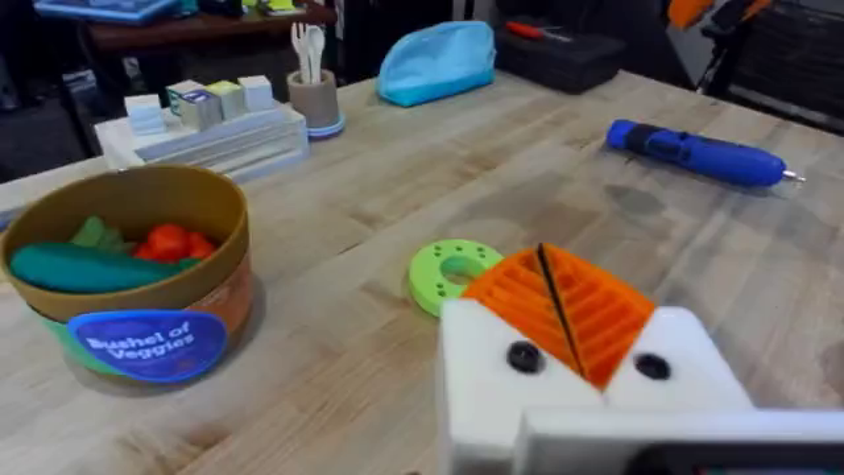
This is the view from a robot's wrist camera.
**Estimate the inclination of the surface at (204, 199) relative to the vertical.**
About 6 degrees.

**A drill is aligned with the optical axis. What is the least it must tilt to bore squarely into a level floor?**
About 52 degrees.

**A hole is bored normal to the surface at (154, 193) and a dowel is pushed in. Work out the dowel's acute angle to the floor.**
About 7 degrees.

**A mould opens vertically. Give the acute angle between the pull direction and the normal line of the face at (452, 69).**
About 55 degrees.

